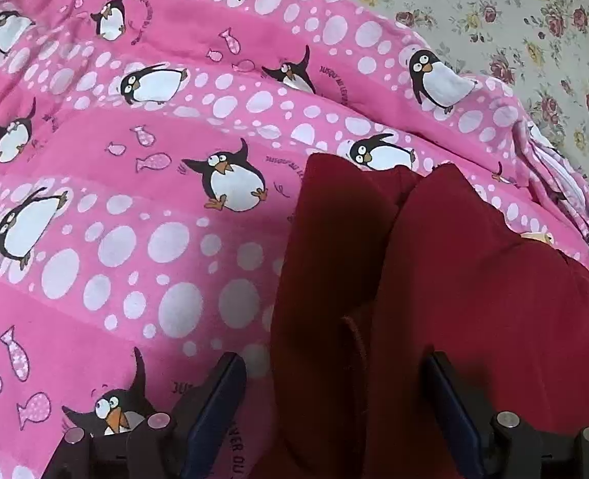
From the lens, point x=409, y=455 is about 3 inches away.
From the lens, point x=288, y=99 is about 9 inches away.
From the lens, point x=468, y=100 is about 8 inches away.
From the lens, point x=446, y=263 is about 5 inches away.
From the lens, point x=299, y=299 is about 5 inches away.
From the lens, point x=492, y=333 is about 5 inches away.
